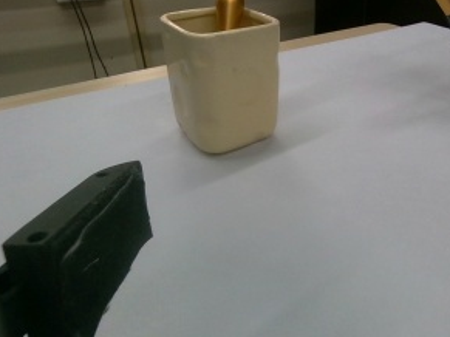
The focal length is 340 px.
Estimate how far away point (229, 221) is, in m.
0.237
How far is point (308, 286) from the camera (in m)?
0.196
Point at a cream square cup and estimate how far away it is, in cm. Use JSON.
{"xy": [221, 62], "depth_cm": 25.0}
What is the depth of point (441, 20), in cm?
116.6
